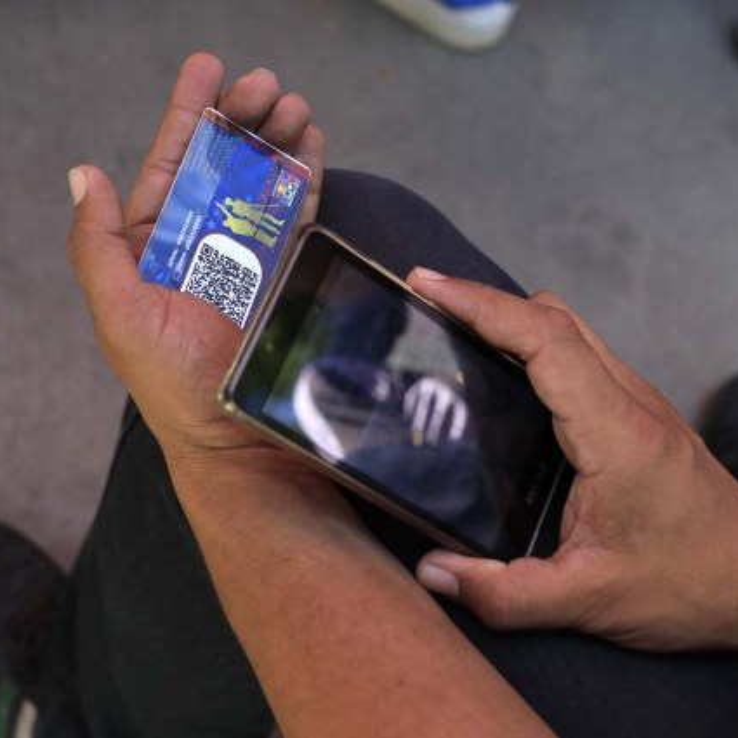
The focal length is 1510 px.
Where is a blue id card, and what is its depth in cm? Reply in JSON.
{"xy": [226, 217], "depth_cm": 62.7}
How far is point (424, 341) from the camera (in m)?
0.604
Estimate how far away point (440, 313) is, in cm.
60.0
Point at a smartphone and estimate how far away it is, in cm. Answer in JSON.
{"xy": [398, 403], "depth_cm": 60.1}
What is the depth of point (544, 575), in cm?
58.3
